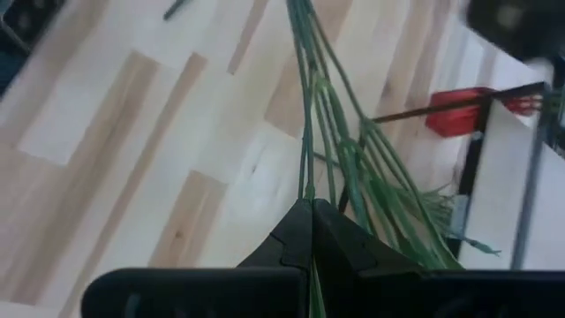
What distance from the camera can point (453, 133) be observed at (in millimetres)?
404

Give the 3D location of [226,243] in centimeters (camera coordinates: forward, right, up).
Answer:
(27.5, -5.5, -8.0)

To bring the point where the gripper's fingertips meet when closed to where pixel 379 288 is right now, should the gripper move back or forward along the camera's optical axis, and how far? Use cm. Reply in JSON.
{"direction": "back", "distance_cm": 6.0}

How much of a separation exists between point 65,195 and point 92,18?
5.68 inches

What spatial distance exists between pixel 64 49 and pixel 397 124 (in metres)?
0.363

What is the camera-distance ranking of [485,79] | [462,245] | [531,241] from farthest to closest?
1. [485,79]
2. [531,241]
3. [462,245]

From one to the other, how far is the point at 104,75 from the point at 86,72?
13 mm

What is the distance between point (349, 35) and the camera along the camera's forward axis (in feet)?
1.146

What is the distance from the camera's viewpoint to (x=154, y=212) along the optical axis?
0.811 ft

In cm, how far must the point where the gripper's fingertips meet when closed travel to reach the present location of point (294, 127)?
21.0

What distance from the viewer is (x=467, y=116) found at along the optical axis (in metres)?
0.367

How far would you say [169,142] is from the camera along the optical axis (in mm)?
255

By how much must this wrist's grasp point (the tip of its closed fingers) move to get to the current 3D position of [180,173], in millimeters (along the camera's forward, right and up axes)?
(149, -103, 7)

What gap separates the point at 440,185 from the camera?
41.7 cm

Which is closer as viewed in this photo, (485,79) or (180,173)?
(180,173)

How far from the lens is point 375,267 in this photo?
5.9cm

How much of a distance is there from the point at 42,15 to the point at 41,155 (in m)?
0.100

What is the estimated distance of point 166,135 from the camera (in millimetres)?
254

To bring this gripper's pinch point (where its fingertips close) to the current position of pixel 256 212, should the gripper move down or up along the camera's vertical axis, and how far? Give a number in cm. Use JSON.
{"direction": "down", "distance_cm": 3.4}

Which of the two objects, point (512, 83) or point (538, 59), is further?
point (512, 83)

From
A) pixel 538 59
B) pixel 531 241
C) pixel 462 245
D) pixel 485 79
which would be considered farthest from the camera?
pixel 485 79

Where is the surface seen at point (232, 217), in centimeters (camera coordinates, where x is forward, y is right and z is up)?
(27.8, -4.9, -5.6)

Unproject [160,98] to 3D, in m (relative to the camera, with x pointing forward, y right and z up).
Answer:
(0.252, -0.109, 0.055)

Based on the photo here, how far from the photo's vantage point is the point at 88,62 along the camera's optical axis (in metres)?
0.229

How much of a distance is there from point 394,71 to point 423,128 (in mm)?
91

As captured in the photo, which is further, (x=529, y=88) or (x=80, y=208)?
(x=80, y=208)

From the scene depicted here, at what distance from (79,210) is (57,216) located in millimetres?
14
